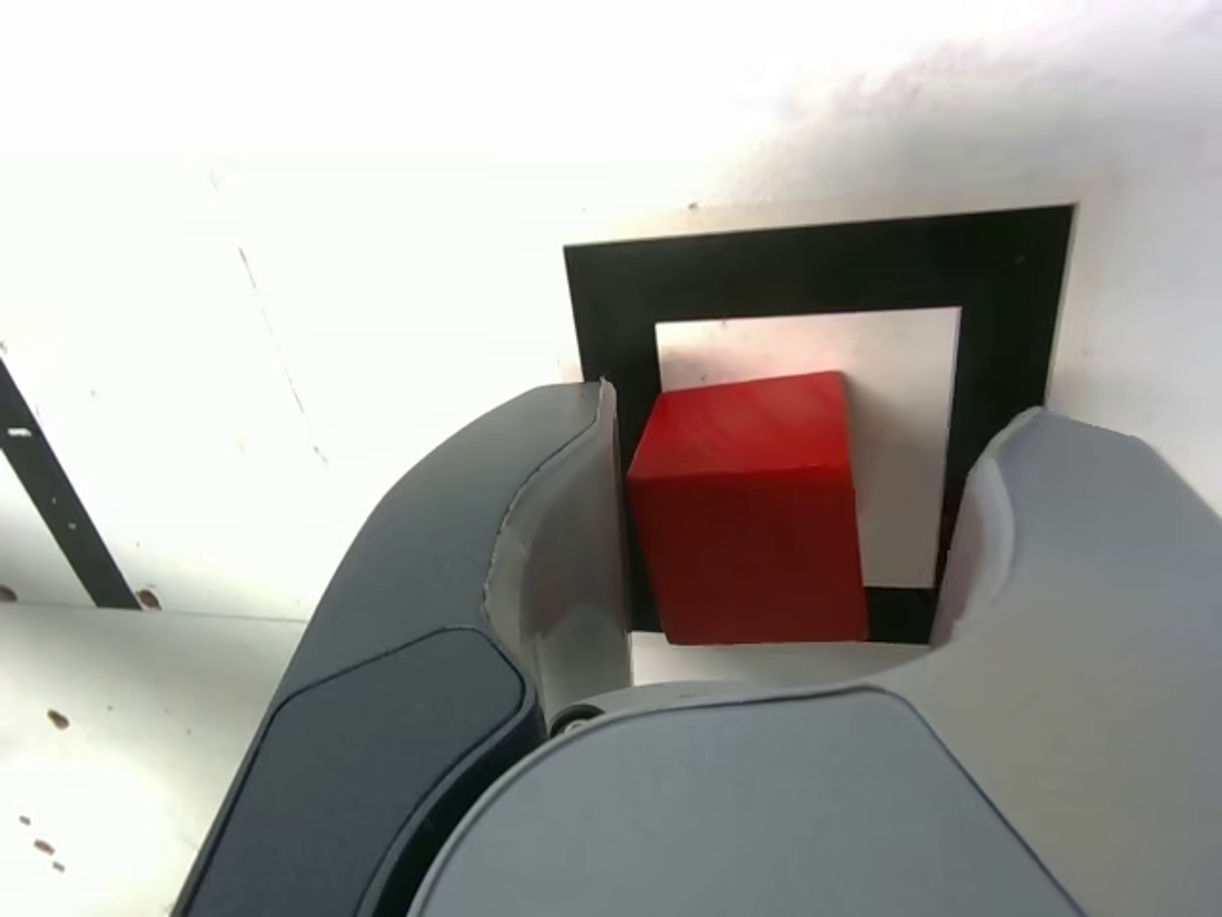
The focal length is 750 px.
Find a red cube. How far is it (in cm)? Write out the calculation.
Pixel: (739, 476)
Edges: (639, 526), (854, 504)
Size in pixels = √((854 − 639)² + (526 − 504)²) = 216 px
Physical size ≈ 3.7 cm
Depth = focal length × physical size ÷ size in pixels = 750 × 3.7 ÷ 216 = 12.8 cm
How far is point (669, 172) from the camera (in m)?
0.147
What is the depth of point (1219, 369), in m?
0.142
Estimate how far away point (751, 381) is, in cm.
16.4
